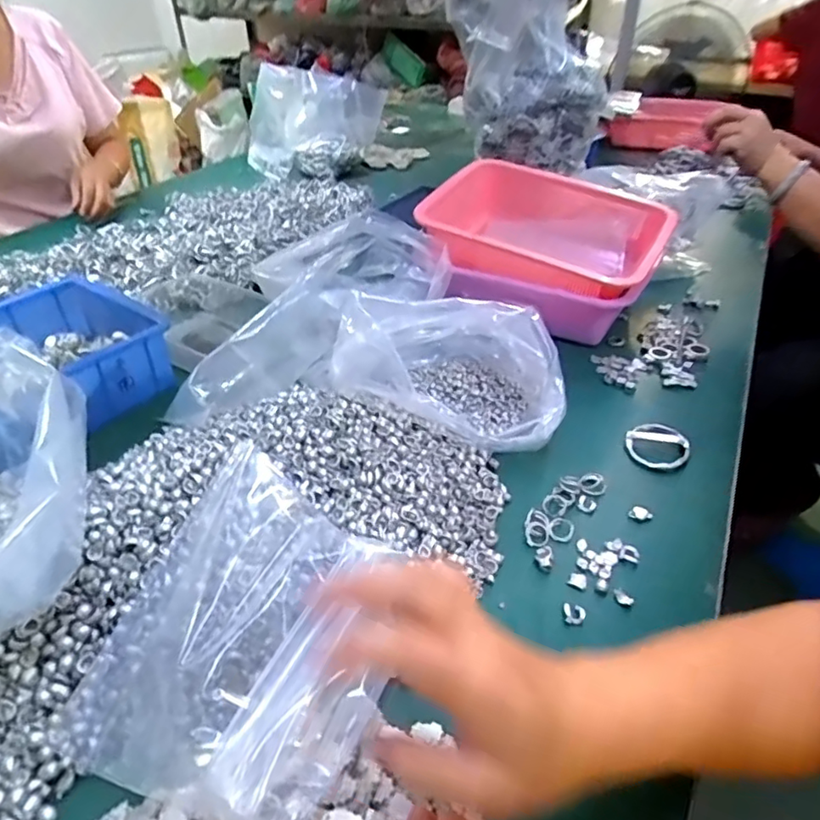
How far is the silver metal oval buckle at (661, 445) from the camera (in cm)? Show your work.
Edges: (623, 447), (690, 447)
Actual size ≈ 6.7 cm
Size in pixels = 690 − 623 = 67 px
Focal length ≈ 570 px
Depth = focal length × actual size ÷ size in pixels = 570 × 6.7 ÷ 67 = 57.0 cm
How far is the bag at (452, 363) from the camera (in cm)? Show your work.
Edges: (330, 355), (565, 395)
Actual size ≈ 25.2 cm
Size in pixels = √((565 − 330)² + (395 − 355)²) = 238 px
Depth = focal length × actual size ÷ size in pixels = 570 × 25.2 ÷ 238 = 60.4 cm
